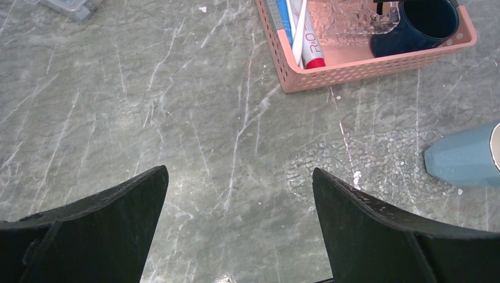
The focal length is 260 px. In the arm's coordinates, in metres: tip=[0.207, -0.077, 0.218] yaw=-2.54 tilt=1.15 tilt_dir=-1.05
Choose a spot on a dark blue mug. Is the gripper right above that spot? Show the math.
Dark blue mug: pixel (427, 26)
Spot straight below the gripper: (220, 193)
Error right in the picture ~ 0.316 m
Error up in the picture ~ 0.262 m
Picture right, in the arm's axes = (cos(yaw), sin(yaw)) = (cos(-2.54), sin(-2.54)) = (-0.824, -0.566)
Picture up, in the arm's axes = (-sin(yaw), cos(yaw)) = (0.566, -0.824)
Move = error right * picture right + error up * picture up = 0.316 * (-0.824, -0.566) + 0.262 * (0.566, -0.824) = (-0.112, -0.395) m
Target = tip + move = (0.207, -0.077) + (-0.112, -0.395) = (0.095, -0.472) m
Length of the move = sqrt((-0.112)**2 + (-0.395)**2) = 0.411 m
Lined up (within 0.02 m)? 0.411 >= 0.02, so no
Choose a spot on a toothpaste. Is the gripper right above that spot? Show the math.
Toothpaste: pixel (313, 57)
Spot straight below the gripper: (220, 193)
Error right in the picture ~ 0.129 m
Error up in the picture ~ 0.199 m
Picture right, in the arm's axes = (cos(yaw), sin(yaw)) = (cos(-2.54), sin(-2.54)) = (-0.824, -0.566)
Picture up, in the arm's axes = (-sin(yaw), cos(yaw)) = (0.566, -0.824)
Move = error right * picture right + error up * picture up = 0.129 * (-0.824, -0.566) + 0.199 * (0.566, -0.824) = (0.006, -0.237) m
Target = tip + move = (0.207, -0.077) + (0.006, -0.237) = (0.213, -0.314) m
Length of the move = sqrt(0.006**2 + (-0.237)**2) = 0.237 m
Lined up (within 0.02 m)? 0.237 >= 0.02, so no
